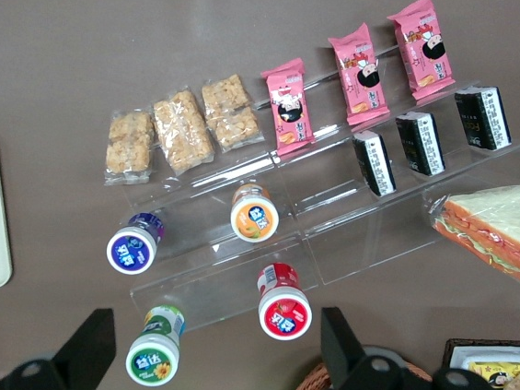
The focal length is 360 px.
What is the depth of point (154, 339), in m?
0.378
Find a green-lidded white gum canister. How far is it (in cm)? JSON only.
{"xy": [154, 354], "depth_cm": 37.5}
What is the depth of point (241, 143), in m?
0.511
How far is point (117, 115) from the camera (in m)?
0.546
